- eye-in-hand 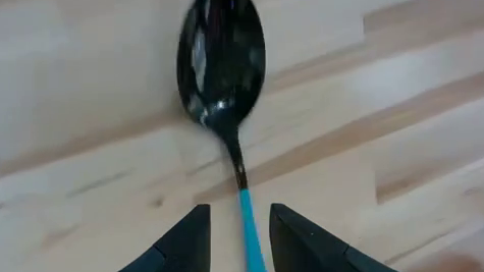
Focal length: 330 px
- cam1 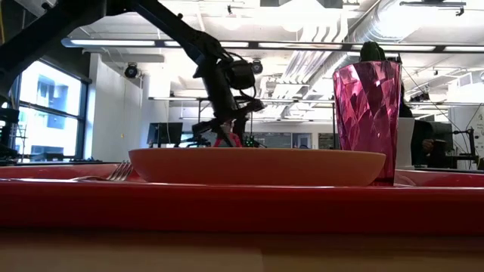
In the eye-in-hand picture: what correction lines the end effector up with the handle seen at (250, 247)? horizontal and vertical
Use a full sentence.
The alignment correction needed for the handle seen at (250, 247) in the end effector's frame is 0.9 cm to the right and 5.0 cm down.

